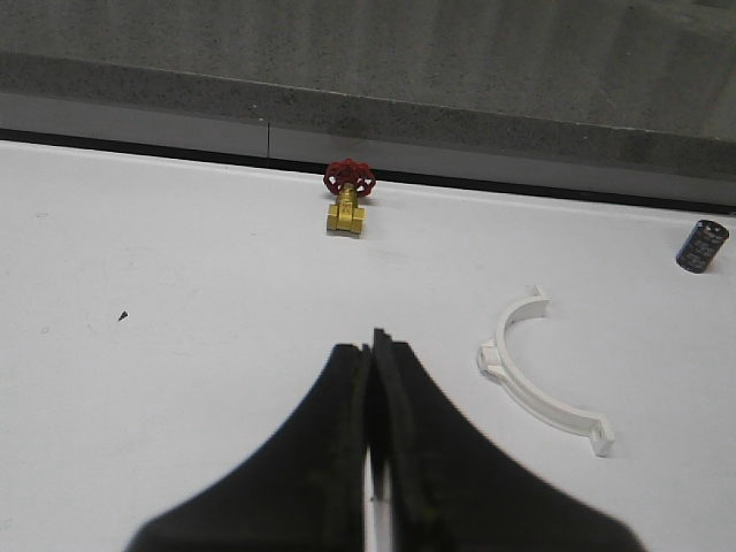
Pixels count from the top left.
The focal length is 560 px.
1. Which is nearest the camera out of the point at (120, 362) and the point at (353, 523)?
the point at (353, 523)
2. Give me the range from the camera to the point at (669, 286).
~21.3 inches
3. From this vantage point, how far off is the point at (554, 396)?
~16.6 inches
4. what depth is the point at (409, 473) at
~2.9 inches
5. Could you estimate how far the point at (618, 504) is from the camera?
~14.2 inches
6. Looking at this photo, what's the depth of the point at (56, 534)?
~11.9 inches
